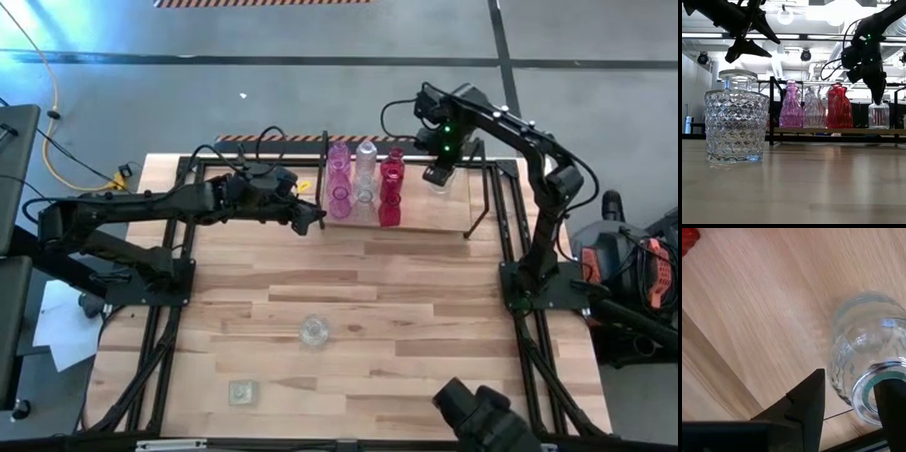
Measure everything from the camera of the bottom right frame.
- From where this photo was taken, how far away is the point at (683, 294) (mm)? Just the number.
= 194
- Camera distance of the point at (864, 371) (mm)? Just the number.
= 96
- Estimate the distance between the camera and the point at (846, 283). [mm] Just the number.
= 163
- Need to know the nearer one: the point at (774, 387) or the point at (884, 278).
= point at (884, 278)
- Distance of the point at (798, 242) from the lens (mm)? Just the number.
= 158
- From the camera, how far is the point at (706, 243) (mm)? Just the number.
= 172
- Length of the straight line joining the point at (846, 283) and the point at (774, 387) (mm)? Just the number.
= 124
